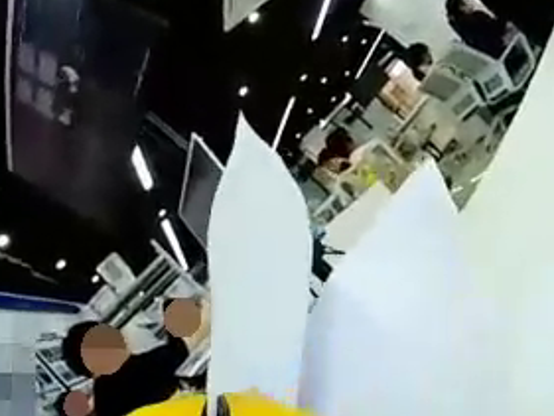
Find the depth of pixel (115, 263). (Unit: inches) I'd estimate 182.0 inches.
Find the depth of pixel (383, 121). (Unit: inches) I'd estimate 201.3 inches.
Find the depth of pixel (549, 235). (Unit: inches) I'd estimate 11.5 inches.
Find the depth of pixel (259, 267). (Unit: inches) I'd estimate 5.5 inches.
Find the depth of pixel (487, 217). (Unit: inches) I'd estimate 17.7 inches.
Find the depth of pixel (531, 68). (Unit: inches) I'd estimate 94.2 inches.
